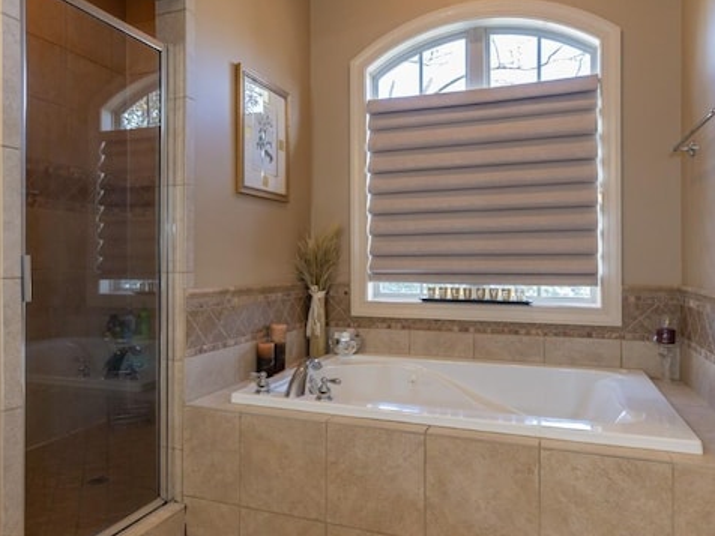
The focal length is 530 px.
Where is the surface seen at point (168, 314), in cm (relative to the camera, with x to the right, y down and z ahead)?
(-75, 19, 212)

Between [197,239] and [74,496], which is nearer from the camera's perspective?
[74,496]

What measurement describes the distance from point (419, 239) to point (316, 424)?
4.46ft

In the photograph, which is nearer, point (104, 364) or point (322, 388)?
point (104, 364)

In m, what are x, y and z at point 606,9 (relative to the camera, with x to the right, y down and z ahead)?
(1.25, -1.30, 2.64)

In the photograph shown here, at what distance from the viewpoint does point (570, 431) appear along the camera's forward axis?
1.69 meters

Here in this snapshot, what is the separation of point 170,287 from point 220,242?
1.07 feet

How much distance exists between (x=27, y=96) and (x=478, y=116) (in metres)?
2.06

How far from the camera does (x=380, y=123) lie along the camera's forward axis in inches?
118

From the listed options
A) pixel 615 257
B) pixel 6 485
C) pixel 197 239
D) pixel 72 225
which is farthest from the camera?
pixel 615 257

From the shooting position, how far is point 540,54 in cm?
282

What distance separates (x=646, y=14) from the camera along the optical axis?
2578 millimetres

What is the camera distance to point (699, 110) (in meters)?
2.23

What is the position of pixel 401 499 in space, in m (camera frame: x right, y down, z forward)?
(0.15, 0.78, 1.80)

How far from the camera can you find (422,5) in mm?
2930

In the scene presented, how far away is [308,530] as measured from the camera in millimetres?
1922

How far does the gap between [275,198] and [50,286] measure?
4.16ft

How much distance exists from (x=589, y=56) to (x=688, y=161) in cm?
76

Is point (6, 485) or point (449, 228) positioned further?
point (449, 228)

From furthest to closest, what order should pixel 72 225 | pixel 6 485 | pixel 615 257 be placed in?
1. pixel 615 257
2. pixel 72 225
3. pixel 6 485

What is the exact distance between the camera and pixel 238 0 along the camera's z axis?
8.10 feet

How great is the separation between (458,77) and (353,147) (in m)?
0.71

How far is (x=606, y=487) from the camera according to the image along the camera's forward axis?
5.21ft
